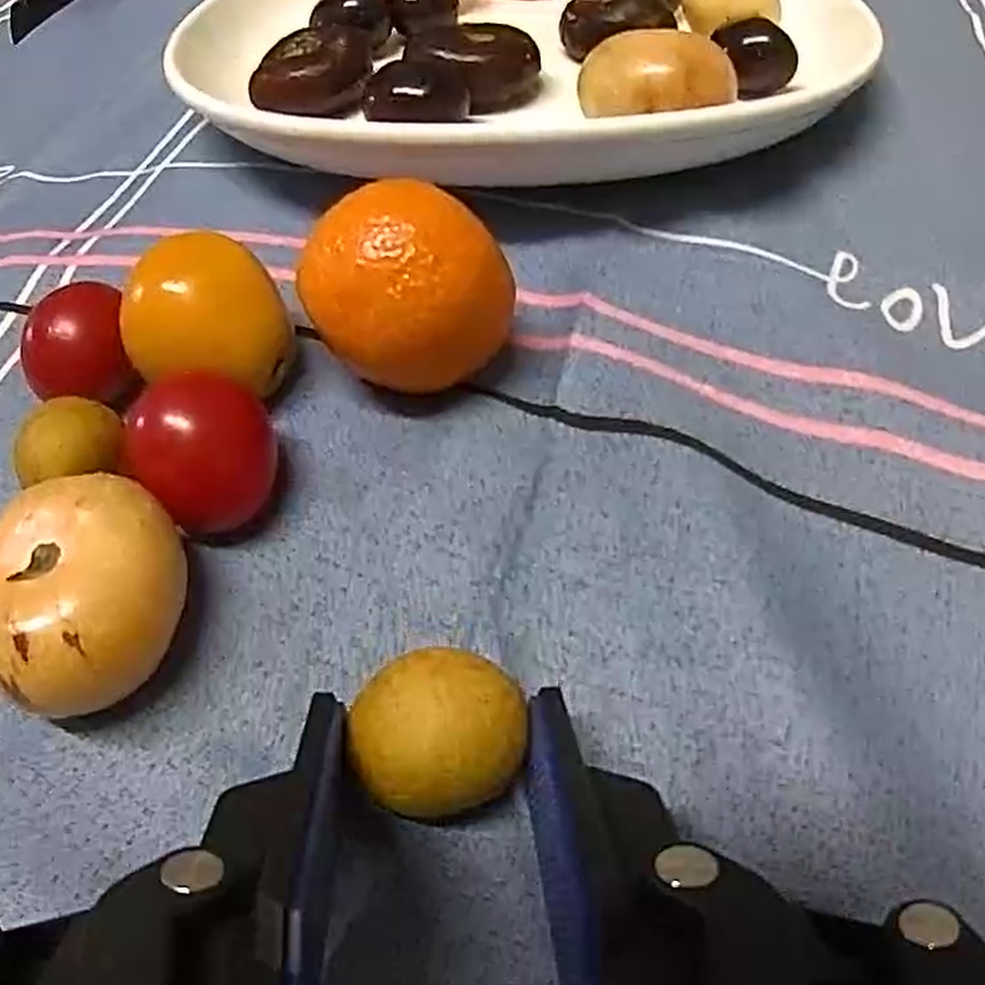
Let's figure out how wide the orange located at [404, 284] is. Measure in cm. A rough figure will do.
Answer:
4 centimetres
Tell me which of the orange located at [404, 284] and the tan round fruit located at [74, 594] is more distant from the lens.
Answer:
The orange
